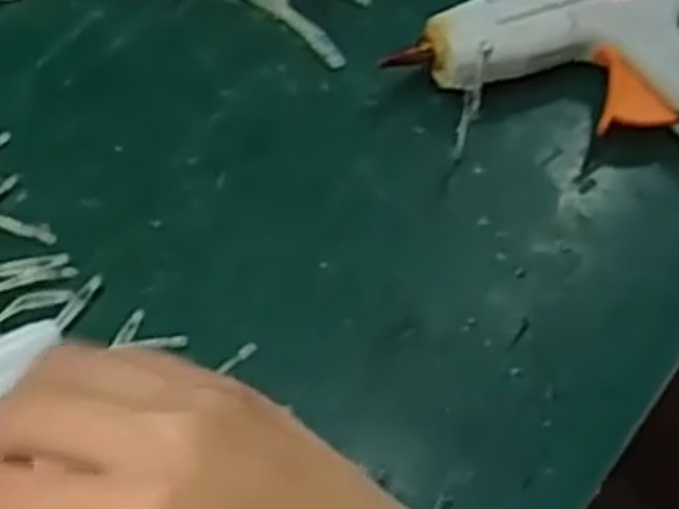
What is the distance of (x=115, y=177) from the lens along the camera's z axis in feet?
1.338

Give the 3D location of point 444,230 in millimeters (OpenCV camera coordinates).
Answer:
(39, -9, 407)

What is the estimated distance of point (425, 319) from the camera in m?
0.388

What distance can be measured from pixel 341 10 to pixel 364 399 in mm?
173

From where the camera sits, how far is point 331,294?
39.0cm

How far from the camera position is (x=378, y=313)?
1.273ft

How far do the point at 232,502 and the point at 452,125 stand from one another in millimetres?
226

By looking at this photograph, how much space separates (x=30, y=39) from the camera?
0.440m

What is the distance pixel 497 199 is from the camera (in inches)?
16.28

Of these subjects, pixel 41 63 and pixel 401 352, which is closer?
pixel 401 352

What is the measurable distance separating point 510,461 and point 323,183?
0.125 m

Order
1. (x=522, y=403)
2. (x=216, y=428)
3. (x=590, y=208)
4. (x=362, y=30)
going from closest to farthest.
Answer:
(x=216, y=428) < (x=522, y=403) < (x=590, y=208) < (x=362, y=30)

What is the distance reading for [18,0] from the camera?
45.0 cm

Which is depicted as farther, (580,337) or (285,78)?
(285,78)

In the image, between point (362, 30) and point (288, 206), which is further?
point (362, 30)

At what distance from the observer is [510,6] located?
428 mm

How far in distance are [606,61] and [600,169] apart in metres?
0.043

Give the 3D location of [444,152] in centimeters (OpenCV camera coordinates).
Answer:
(4.0, -3.9, 42.4)

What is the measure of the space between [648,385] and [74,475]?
20.4 cm

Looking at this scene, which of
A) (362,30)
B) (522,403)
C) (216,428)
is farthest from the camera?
(362,30)

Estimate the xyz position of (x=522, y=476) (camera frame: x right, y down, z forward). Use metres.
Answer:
(0.059, 0.072, 0.354)

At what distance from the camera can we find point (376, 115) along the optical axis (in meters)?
0.433

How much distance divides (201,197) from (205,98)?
0.046 m
